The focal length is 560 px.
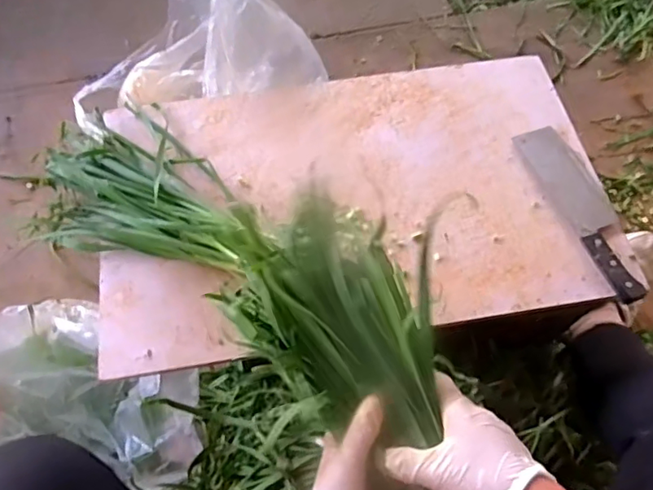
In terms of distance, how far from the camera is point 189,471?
77.3 centimetres

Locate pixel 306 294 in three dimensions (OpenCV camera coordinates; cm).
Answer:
(-1.7, 4.2, 47.6)

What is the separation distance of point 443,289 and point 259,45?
2.142 feet

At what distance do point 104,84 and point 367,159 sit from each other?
75.0 centimetres

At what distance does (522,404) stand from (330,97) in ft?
1.697

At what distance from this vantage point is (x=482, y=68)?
2.924 feet

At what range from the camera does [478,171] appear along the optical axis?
2.573ft

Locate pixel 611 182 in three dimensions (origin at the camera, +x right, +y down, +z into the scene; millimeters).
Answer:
(603, -132, 1188)

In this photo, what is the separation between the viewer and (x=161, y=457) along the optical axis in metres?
0.770

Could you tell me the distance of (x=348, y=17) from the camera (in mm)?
1415

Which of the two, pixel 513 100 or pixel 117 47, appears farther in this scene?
pixel 117 47

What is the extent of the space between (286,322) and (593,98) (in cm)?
112.3

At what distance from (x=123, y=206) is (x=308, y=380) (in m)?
0.381

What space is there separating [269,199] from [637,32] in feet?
3.908

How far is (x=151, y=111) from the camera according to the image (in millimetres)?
842

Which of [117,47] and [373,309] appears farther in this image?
[117,47]

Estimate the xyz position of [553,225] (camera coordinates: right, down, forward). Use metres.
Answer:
(0.301, -0.025, 0.747)

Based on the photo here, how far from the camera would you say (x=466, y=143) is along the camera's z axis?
815 millimetres

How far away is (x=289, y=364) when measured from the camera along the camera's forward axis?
0.492 m

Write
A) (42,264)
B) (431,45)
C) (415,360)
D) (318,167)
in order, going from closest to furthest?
(415,360), (318,167), (42,264), (431,45)

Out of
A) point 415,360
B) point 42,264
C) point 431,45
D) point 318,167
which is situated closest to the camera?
point 415,360

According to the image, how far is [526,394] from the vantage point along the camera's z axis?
30.39 inches
